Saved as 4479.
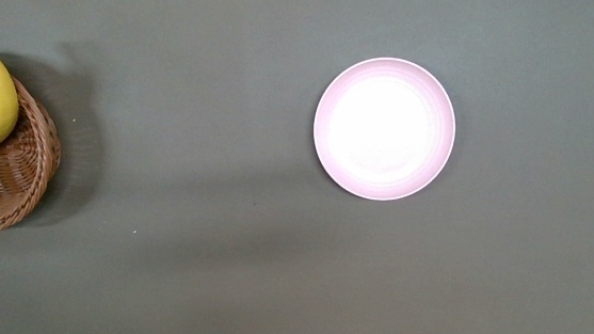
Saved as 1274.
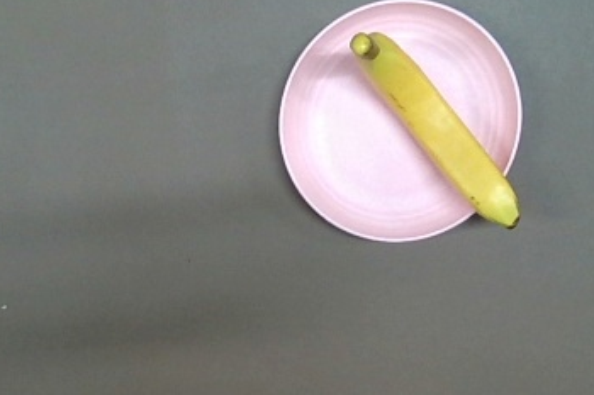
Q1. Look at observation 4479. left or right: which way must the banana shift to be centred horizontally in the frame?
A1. Right.

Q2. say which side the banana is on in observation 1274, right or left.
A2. Right.

